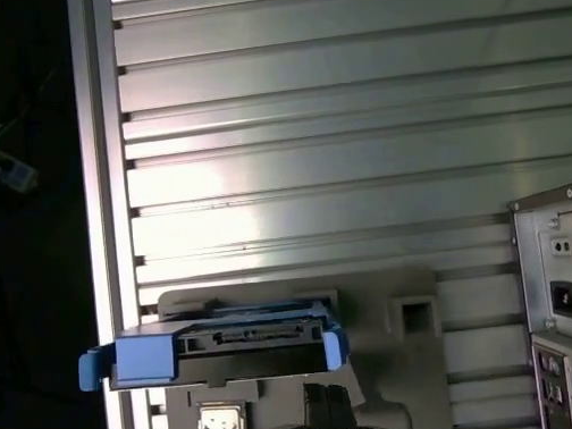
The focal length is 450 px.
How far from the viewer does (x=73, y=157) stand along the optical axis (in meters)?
1.238

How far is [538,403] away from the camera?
333 mm

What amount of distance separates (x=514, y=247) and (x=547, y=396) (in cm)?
11.1

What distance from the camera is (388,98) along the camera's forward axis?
1.191ft

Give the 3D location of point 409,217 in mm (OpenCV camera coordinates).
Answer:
(97, 2, 353)

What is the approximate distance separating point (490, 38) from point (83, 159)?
13.62 inches

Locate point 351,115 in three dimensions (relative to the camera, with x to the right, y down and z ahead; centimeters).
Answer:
(5.3, -8.0, 36.3)

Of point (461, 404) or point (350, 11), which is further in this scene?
point (350, 11)

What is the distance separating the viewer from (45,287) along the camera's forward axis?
1.206 meters

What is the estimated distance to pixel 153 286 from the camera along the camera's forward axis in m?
0.360

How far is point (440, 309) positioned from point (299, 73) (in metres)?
0.220

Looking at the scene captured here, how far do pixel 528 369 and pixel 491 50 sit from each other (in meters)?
0.254

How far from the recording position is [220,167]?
1.201 ft

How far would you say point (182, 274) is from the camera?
14.17 inches

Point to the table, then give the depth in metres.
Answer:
[331, 126], 0.364 metres

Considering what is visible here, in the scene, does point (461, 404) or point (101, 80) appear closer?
point (461, 404)

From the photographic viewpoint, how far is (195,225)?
0.363 m

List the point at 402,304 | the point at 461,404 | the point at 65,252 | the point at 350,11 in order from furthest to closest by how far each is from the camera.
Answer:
1. the point at 65,252
2. the point at 350,11
3. the point at 461,404
4. the point at 402,304
